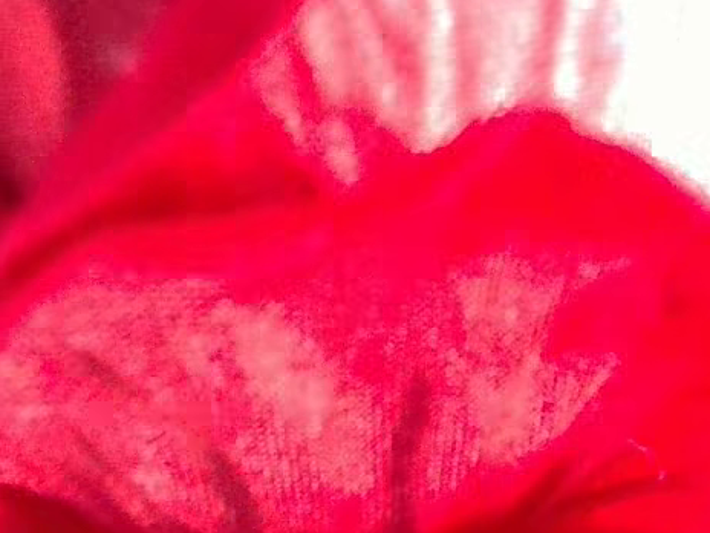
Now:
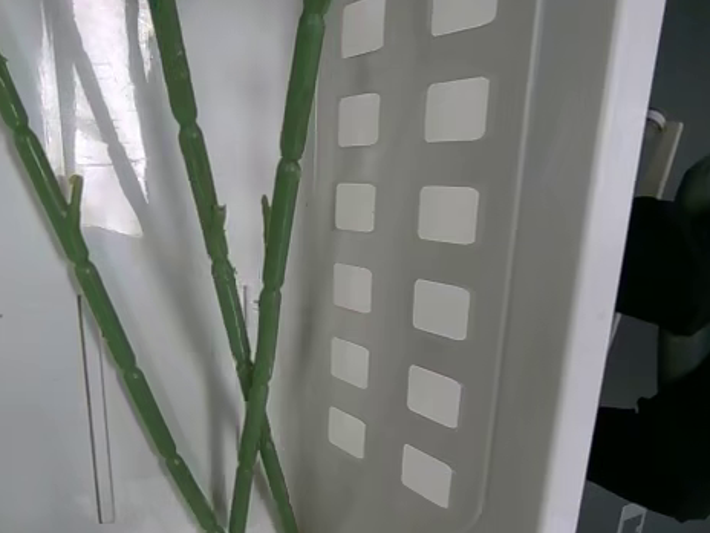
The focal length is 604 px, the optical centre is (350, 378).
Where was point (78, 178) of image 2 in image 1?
out of view
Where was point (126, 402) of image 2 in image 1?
out of view
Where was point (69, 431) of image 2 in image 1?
out of view
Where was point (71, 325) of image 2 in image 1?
out of view
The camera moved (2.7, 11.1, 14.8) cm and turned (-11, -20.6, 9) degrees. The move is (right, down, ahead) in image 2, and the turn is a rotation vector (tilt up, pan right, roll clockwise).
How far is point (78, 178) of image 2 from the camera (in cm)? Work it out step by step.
In image 1: out of view, so can't triangulate
Estimated depth ~ 15.9 cm
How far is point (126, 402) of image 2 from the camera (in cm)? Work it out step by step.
In image 1: out of view, so can't triangulate
Estimated depth ~ 18.4 cm
